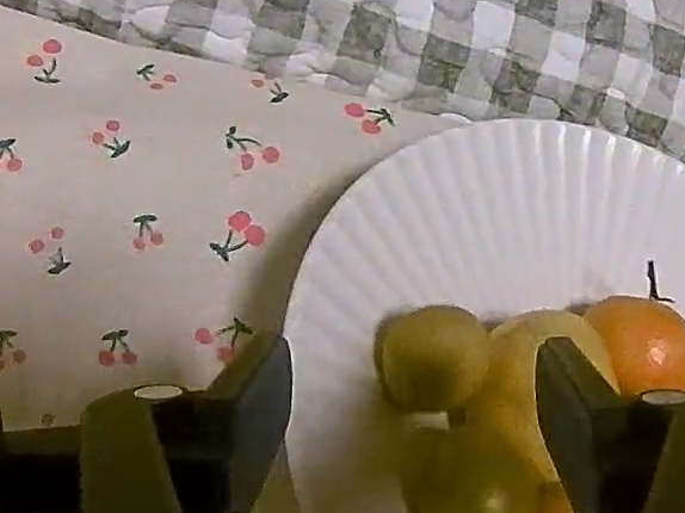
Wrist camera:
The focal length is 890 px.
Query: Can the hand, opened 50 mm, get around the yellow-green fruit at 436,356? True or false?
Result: True.
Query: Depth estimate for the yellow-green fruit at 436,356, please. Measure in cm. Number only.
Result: 20.5
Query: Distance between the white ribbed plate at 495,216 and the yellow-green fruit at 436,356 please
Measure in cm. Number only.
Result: 6.8
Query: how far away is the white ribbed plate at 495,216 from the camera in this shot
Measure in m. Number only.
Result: 0.264
